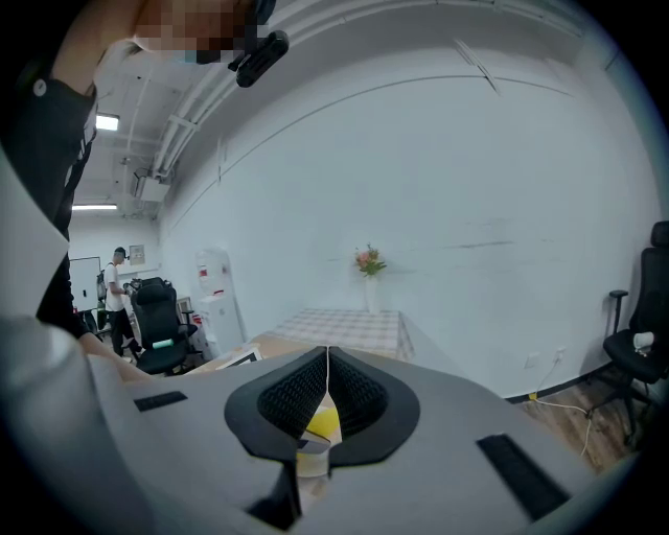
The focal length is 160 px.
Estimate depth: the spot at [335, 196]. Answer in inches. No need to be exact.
33

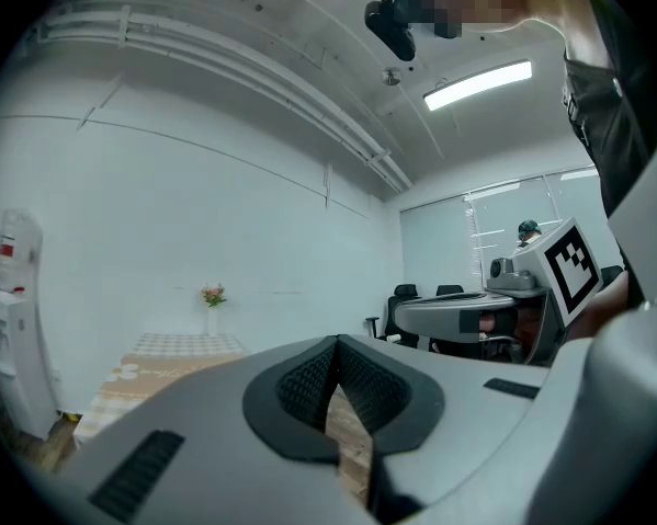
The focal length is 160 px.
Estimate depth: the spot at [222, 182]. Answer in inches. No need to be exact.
41

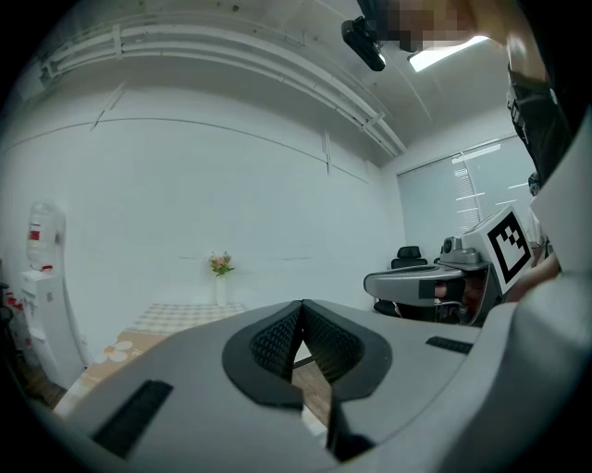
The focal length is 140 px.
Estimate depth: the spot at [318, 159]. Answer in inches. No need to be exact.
55

